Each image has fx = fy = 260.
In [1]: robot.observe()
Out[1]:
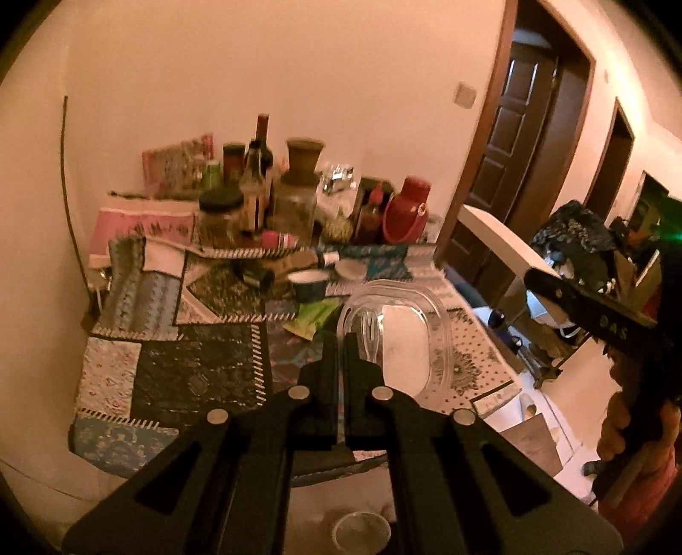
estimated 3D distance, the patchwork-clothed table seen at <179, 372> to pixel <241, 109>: 65.9 centimeters
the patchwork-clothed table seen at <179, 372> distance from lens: 30.7 centimeters
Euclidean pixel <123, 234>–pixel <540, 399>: 193.9 centimeters
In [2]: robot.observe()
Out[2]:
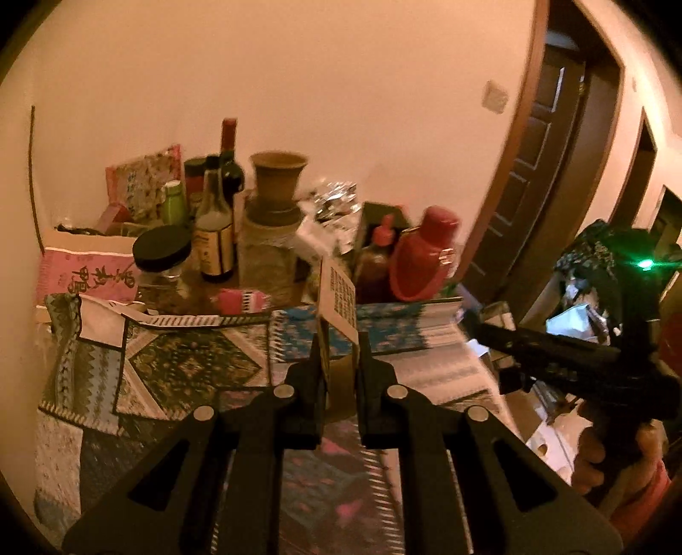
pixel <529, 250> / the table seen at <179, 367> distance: 172.2 centimeters
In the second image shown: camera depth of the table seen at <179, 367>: 29.7 centimeters
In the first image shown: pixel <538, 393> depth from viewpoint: 111.6 centimeters
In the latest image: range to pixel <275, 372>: 33.1 centimeters
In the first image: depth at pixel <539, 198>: 123.1 centimeters
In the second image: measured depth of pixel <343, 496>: 21.5 centimeters
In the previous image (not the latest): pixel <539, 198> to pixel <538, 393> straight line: 118.4 centimeters
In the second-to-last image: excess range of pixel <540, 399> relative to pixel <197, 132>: 49.7 centimeters
